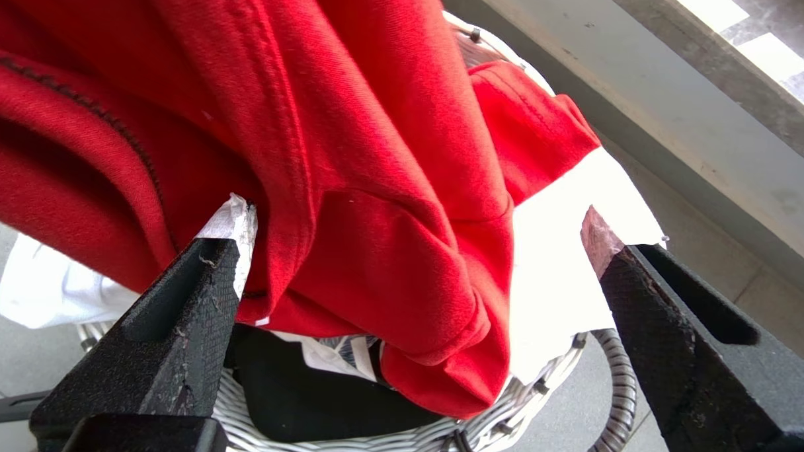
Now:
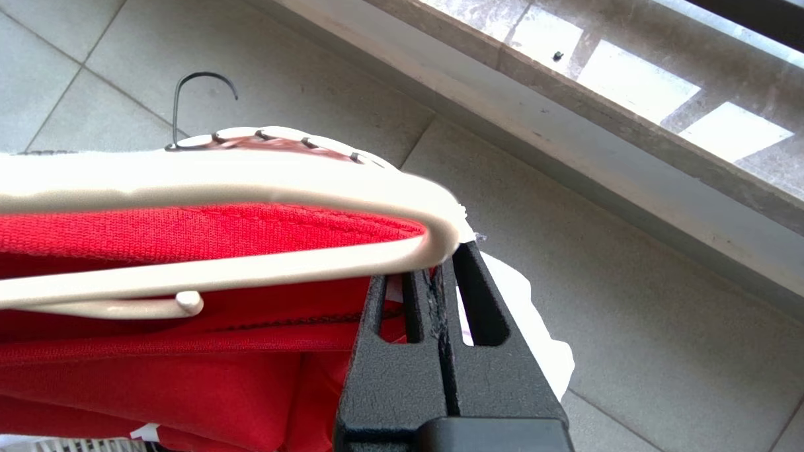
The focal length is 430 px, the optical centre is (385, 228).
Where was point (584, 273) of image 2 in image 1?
hidden
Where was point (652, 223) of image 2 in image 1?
[649, 150]
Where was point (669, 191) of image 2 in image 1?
[691, 117]
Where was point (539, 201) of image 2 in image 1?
hidden
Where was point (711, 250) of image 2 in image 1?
[696, 178]
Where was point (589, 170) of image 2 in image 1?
[609, 92]
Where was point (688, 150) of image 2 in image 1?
[749, 72]
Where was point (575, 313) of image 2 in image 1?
hidden
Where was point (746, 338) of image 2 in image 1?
[700, 257]
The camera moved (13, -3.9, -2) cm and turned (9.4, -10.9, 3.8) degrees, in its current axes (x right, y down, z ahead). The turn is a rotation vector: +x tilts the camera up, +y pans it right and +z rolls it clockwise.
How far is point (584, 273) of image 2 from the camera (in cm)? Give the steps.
Match in image 1: hidden, so can't triangulate
Depth ≈ 60.0 cm
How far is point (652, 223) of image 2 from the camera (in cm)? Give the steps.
Match in image 1: (649, 150)
Lens distortion: small
Without the rotation = (649, 150) rotated by (-9.4, 10.9, -3.8) degrees = (766, 193)
Parallax in x = 766 - 652 = 114 px
Pixels from centre = 766 - 385 = 381 px
Depth = (focal length · move right - pixels from centre · move ahead) / parallax = (430 · 13 - 381 · (-2)) / 114 = (5590 - (-762)) / 114 = 6352 / 114 = 55.7 cm
